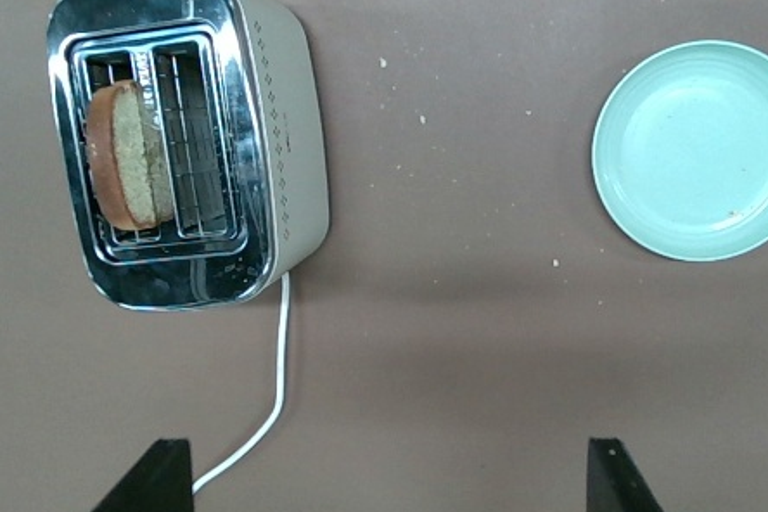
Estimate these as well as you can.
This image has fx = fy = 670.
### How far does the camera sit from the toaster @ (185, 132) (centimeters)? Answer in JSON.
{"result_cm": 49.0}

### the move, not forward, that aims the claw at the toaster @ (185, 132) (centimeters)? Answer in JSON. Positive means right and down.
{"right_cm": -17.3, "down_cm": -8.3}

